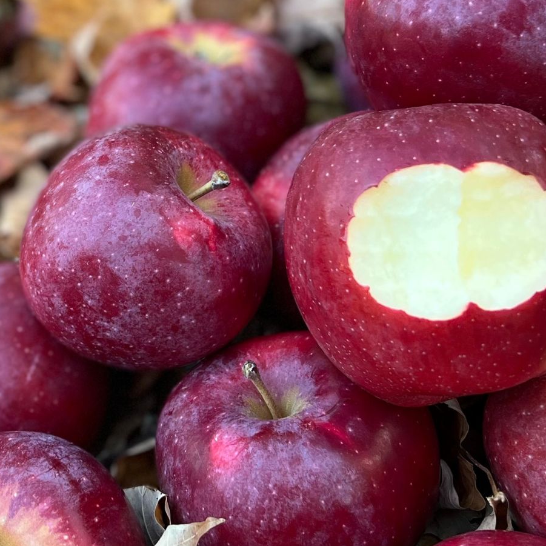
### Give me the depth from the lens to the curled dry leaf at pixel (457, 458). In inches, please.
I'd say 13.4 in.

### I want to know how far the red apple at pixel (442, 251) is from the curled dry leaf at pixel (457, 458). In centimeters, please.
It's about 8.1 cm.

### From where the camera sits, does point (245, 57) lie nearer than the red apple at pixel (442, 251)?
No

